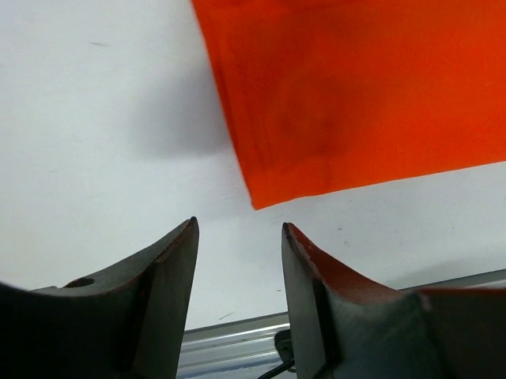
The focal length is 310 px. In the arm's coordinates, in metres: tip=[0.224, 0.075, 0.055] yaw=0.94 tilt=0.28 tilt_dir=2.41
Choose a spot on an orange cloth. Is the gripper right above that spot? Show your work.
Orange cloth: at (346, 94)
Where the gripper would land: (240, 175)
Gap right in the picture: about 0.056 m
Gap up in the picture: about 0.051 m
Picture right, in the arm's axes = (cos(yaw), sin(yaw)) = (cos(0.94), sin(0.94)) = (0.590, 0.808)
Picture up, in the arm's axes = (-sin(yaw), cos(yaw)) = (-0.808, 0.590)
Move = gap right * picture right + gap up * picture up = 0.056 * (0.590, 0.808) + 0.051 * (-0.808, 0.590) = (-0.008, 0.075) m
Goal = tip + move = (0.224, 0.075) + (-0.008, 0.075) = (0.216, 0.150) m
Length of the move = sqrt((-0.008)^2 + 0.075^2) = 0.075 m
Lined up (within 0.02 m)? 0.075 >= 0.02, so no
